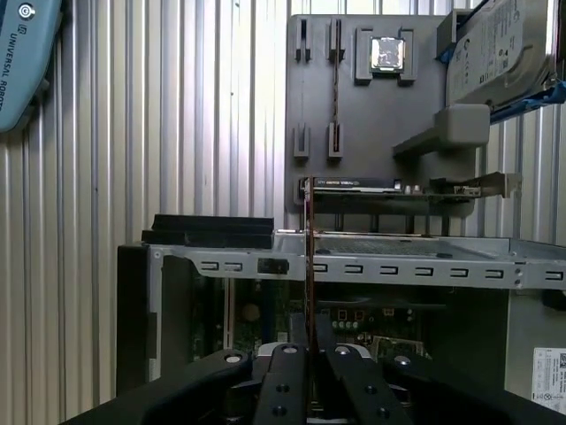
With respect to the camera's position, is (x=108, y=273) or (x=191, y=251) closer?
(x=191, y=251)

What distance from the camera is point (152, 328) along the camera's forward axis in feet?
0.750

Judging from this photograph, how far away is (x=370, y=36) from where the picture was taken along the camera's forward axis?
365mm

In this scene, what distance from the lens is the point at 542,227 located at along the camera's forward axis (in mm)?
385

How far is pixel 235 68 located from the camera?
386 mm

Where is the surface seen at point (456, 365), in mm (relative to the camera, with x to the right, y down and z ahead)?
(152, 130, 304)

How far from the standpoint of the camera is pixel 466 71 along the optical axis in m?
0.329

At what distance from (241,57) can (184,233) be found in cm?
23.7

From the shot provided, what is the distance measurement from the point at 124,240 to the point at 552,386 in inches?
15.98

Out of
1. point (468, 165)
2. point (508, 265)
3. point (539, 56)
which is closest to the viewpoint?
point (508, 265)

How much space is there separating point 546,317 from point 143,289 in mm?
268

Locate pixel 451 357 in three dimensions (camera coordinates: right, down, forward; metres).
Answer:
(0.152, 0.127, 0.314)

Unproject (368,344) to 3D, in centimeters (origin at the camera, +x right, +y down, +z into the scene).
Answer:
(9.1, 13.8, 37.5)

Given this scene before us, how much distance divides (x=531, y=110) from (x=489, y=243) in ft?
0.536

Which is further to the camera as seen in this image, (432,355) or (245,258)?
(432,355)

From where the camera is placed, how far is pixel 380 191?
0.308 metres

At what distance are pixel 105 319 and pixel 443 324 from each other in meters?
0.364

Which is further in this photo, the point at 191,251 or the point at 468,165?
the point at 468,165

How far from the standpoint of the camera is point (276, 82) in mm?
384

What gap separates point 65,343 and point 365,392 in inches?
16.89

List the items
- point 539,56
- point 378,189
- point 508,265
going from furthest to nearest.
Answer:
point 378,189, point 539,56, point 508,265

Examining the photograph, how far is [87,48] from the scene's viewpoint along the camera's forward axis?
1.273 feet

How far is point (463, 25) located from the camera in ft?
1.100
